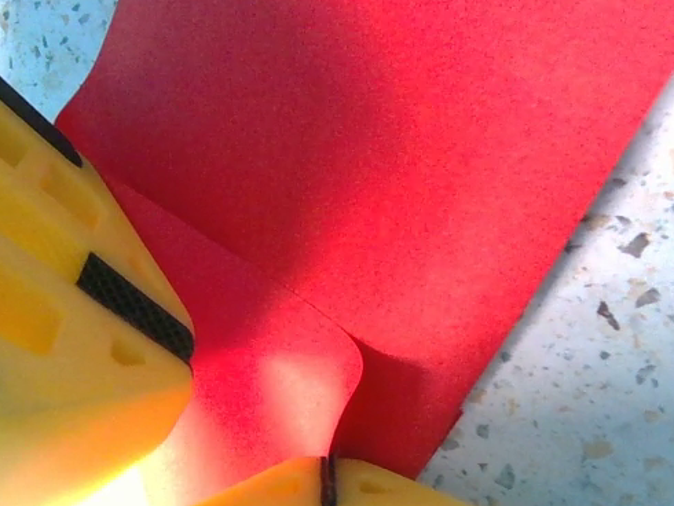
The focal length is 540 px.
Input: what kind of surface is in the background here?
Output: pale speckled, terrazzo-like surface
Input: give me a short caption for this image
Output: Yellow gripper fingers at a curled red sheet on a speckled surface.
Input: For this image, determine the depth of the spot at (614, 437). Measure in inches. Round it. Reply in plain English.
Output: Looks like 3 inches.
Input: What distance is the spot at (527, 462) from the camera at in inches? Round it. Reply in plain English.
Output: 3 inches, roughly.
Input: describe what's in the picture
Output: Yellow gripper fingers with black pads are at a folded or curled piece of thin red sheet material lying on a pale speckled surface.
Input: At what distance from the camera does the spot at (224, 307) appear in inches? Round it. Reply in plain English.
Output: 4 inches or so.
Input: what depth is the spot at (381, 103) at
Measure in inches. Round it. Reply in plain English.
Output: Somewhere near 3 inches.
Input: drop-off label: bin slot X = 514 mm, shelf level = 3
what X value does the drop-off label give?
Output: 514 mm
